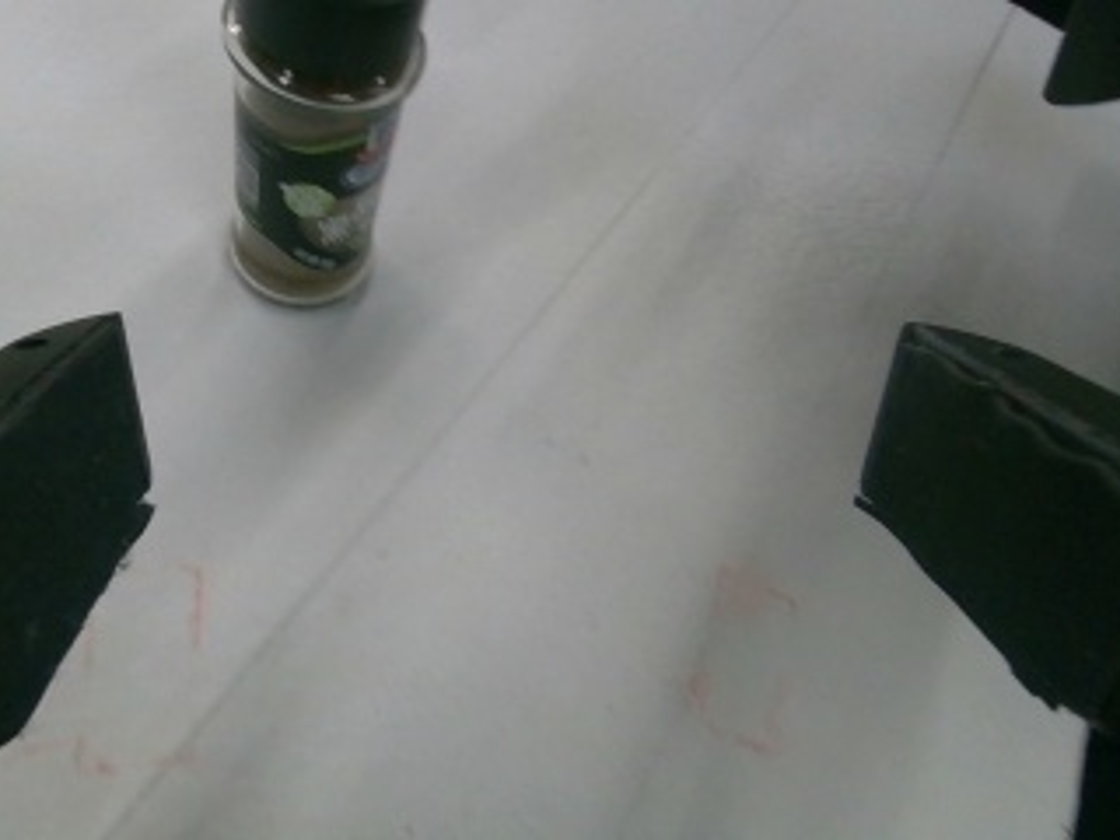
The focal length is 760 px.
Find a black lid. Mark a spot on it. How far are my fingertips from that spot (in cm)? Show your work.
Where the fingertips would meet: pixel (492, 387), depth ≈ 10.8 cm
Black lid: pixel (341, 43), depth ≈ 14.3 cm
Ahead = object depth - fingertip depth = 14.3 - 10.8 = 3.5 cm
Right of the fingertips ≈ -2.7 cm
Down from the fingertips ≈ -6.7 cm
Distance = sqrt(ahead^2 + right^2 + down^2) = sqrt(3.5^2 + (-2.7)^2 + (-6.7)^2) = 8.0 cm
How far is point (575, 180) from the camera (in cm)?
26.8
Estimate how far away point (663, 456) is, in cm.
22.6
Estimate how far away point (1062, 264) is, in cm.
31.9
